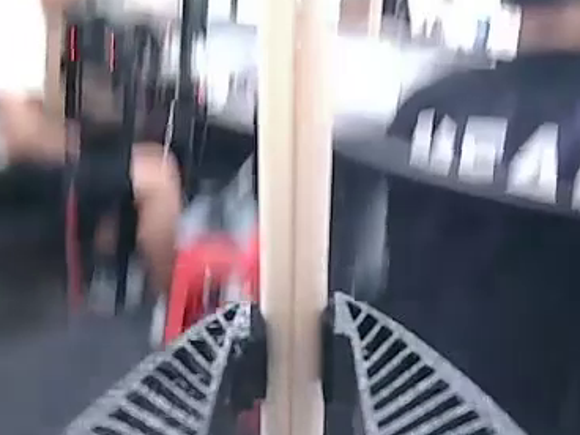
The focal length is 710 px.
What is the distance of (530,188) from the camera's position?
68.7 cm

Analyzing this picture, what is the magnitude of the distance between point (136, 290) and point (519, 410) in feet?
5.157

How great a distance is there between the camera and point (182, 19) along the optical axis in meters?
2.786

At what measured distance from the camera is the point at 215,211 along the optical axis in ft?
6.355

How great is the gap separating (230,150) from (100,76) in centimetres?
47.2

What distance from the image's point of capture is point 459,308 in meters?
0.746

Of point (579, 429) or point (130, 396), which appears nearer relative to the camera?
point (130, 396)

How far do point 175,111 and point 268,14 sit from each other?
2.200 meters

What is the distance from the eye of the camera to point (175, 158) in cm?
230.2

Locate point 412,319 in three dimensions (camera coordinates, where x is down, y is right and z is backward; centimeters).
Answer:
(11.4, 13.7, -79.0)

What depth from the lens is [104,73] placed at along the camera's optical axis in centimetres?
214.8

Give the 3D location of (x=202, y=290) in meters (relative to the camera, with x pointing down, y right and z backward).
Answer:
(0.195, -0.232, -1.933)

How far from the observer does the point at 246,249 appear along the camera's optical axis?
6.227 ft

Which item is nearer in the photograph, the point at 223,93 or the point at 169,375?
the point at 169,375

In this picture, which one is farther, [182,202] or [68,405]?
[182,202]

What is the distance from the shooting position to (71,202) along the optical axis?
6.222 feet

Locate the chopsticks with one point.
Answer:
(287, 137)

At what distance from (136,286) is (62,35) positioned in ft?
2.453
